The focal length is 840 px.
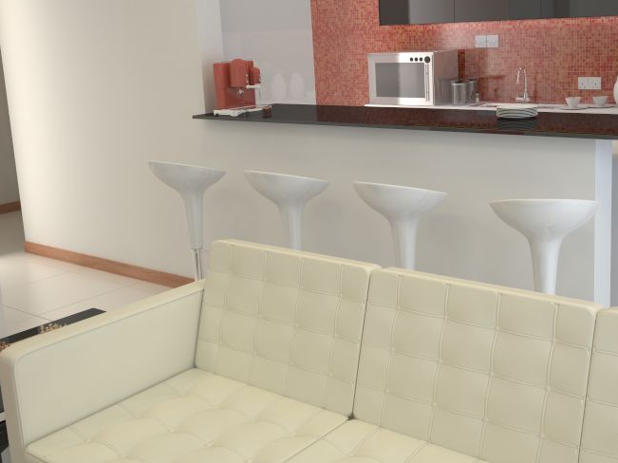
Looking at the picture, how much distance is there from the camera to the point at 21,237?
7614 millimetres

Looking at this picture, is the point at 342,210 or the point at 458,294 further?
the point at 342,210

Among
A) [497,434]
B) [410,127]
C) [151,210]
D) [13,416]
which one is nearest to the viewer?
[497,434]

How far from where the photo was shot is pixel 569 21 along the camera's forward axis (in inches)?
265

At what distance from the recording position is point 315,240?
16.0 ft

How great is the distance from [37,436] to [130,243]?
333 cm

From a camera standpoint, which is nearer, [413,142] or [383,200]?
[383,200]

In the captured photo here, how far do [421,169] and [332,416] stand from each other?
1.80 meters

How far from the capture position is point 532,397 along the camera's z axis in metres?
2.38

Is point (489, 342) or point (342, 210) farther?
point (342, 210)

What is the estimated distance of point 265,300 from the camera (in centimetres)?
309

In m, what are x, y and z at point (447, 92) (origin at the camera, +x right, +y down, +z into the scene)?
(1.24, -1.24, 7.39)

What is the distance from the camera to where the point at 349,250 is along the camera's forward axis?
472 centimetres

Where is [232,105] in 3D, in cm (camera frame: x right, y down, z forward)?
(-47, -77, 512)

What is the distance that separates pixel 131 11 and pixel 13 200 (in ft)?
12.8

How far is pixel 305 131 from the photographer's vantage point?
15.6ft

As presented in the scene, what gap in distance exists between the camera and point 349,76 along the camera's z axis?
330 inches

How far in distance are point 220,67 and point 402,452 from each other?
3071 millimetres

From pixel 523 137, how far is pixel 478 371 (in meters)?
1.67

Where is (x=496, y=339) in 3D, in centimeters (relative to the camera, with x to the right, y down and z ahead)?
(56, 32, 247)

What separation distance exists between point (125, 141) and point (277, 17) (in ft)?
4.49

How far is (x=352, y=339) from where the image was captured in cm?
282

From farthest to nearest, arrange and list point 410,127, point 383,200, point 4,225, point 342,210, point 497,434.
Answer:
1. point 4,225
2. point 342,210
3. point 410,127
4. point 383,200
5. point 497,434
